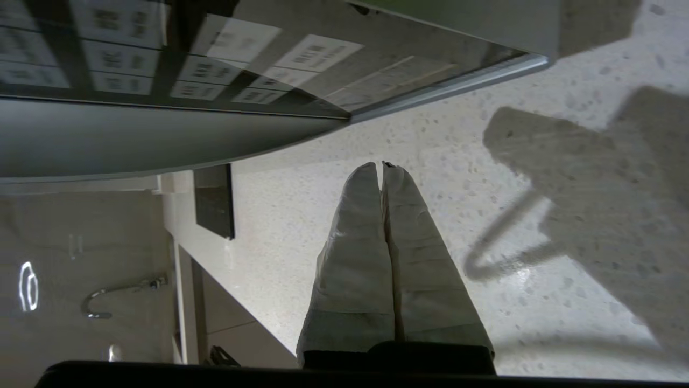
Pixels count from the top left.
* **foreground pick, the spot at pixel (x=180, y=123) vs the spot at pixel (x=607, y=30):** The spot at pixel (x=607, y=30)
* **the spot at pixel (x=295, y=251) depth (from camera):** 32 cm
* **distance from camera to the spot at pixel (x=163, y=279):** 152 cm
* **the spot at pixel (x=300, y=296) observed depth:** 32 cm
